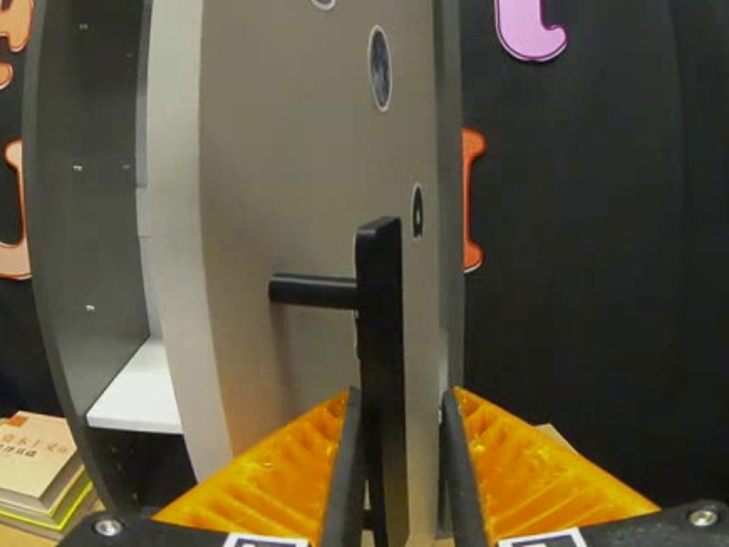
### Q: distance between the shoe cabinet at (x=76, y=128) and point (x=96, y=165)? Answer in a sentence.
In the real scene, the shoe cabinet at (x=76, y=128) and point (x=96, y=165) are separated by 68 mm, point to point.

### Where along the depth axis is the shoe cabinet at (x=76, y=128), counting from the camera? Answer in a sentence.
The shoe cabinet at (x=76, y=128) lies at roughly 492 mm from the camera.

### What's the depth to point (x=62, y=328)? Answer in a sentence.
The camera sees point (x=62, y=328) at a depth of 467 mm.

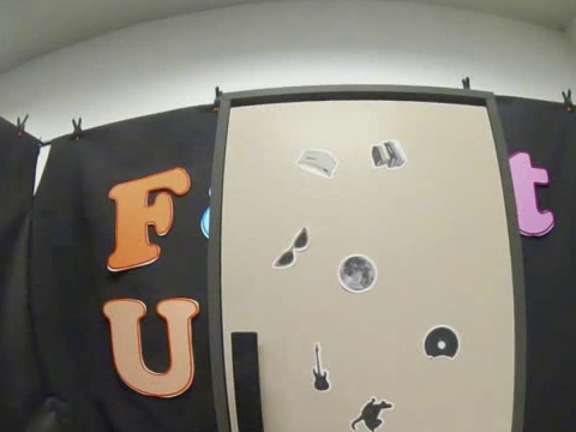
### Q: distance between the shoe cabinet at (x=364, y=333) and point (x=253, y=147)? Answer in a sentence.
In the real scene, the shoe cabinet at (x=364, y=333) and point (x=253, y=147) are separated by 292 mm, point to point.

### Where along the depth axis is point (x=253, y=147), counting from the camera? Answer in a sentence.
Point (x=253, y=147) lies at roughly 494 mm from the camera.

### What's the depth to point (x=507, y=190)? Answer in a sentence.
The camera sees point (x=507, y=190) at a depth of 444 mm.

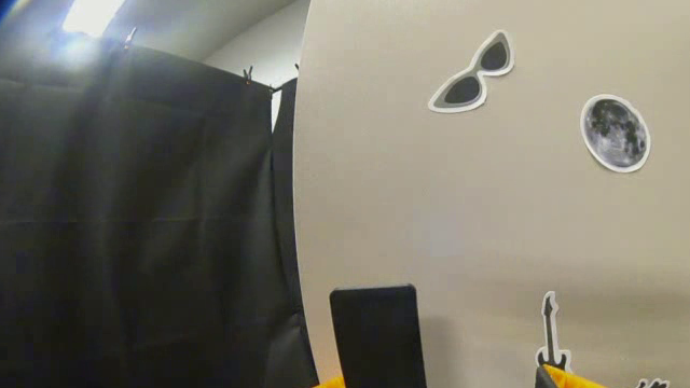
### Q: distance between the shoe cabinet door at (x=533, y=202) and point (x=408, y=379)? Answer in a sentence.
In the real scene, the shoe cabinet door at (x=533, y=202) and point (x=408, y=379) are separated by 100 mm, point to point.

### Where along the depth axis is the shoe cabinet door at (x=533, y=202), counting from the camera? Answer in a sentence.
The shoe cabinet door at (x=533, y=202) lies at roughly 135 mm from the camera.

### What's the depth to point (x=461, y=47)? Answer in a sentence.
The camera sees point (x=461, y=47) at a depth of 161 mm.

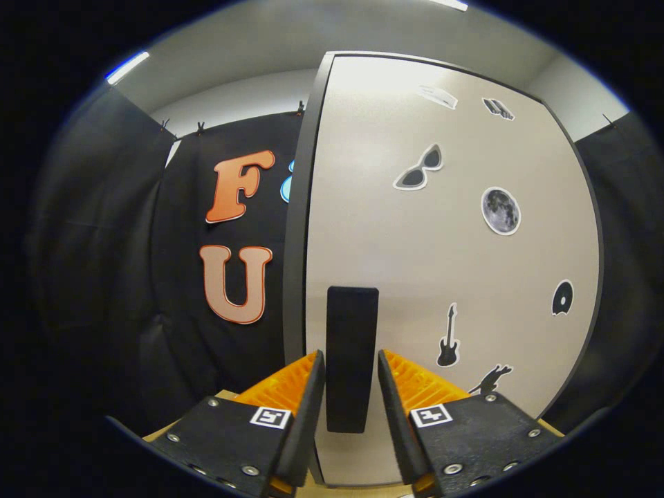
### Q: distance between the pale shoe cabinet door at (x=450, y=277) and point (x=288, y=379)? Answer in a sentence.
In the real scene, the pale shoe cabinet door at (x=450, y=277) and point (x=288, y=379) are separated by 138 mm, point to point.

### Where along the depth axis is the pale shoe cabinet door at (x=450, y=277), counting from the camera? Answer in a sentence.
The pale shoe cabinet door at (x=450, y=277) lies at roughly 154 mm from the camera.

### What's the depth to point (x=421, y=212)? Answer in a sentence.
The camera sees point (x=421, y=212) at a depth of 163 mm.

